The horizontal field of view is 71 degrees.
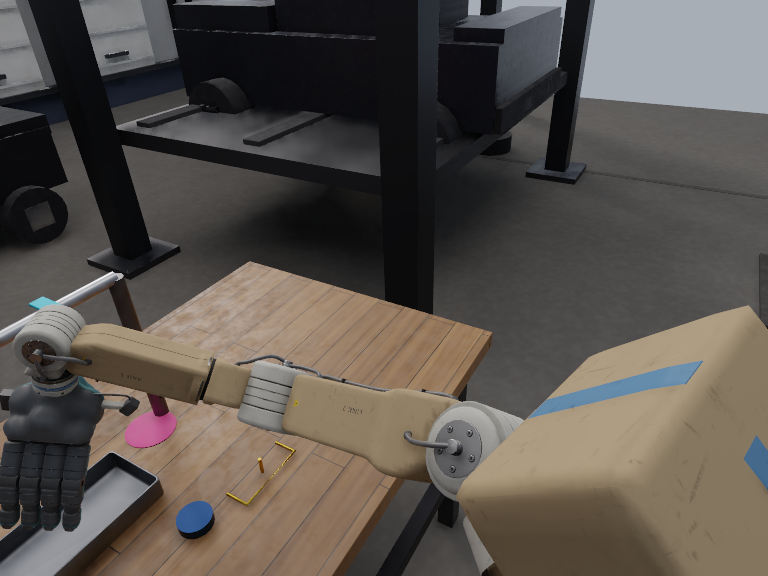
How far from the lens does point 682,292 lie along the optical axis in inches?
128.64

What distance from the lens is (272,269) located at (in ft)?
6.426

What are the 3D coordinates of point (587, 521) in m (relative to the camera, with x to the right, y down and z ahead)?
(0.090, 0.104, 0.241)

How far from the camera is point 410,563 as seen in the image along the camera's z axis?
74.55 inches

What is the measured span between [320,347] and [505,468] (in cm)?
129.7

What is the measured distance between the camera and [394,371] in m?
1.470

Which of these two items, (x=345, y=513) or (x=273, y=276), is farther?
(x=273, y=276)

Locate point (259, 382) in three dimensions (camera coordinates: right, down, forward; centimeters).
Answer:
(-18.0, 13.7, 78.5)

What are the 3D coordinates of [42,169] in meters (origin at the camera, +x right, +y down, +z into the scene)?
(-2.534, -0.879, 4.021)

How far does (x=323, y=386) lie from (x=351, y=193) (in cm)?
412.3

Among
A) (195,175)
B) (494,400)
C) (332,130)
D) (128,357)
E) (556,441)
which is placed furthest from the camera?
(195,175)

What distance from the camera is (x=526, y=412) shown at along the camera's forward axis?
2480 millimetres

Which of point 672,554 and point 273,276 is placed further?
point 273,276

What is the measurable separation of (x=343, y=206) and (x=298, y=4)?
5.270 ft

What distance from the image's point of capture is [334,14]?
3.220 meters

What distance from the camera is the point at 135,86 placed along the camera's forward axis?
7882 millimetres

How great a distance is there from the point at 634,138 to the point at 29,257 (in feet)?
18.747

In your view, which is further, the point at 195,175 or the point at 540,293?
the point at 195,175

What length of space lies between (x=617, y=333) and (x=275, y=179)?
3375 mm

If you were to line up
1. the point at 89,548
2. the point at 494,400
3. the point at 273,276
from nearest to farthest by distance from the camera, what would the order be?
the point at 89,548
the point at 273,276
the point at 494,400

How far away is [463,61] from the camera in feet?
9.348

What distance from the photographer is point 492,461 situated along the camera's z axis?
0.321 metres

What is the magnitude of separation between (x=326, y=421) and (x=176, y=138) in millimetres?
2943
